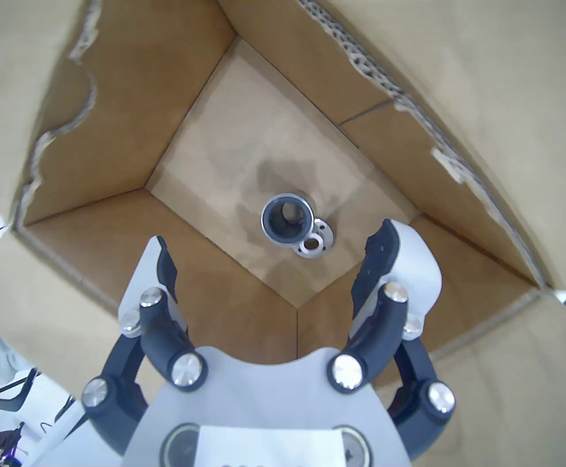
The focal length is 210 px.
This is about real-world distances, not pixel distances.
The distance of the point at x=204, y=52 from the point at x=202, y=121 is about 7.0 centimetres.
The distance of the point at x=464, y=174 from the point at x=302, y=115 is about 17.6 centimetres.
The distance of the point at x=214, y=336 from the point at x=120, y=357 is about 14.3 centimetres.
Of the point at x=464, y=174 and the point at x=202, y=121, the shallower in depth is the point at x=464, y=174.
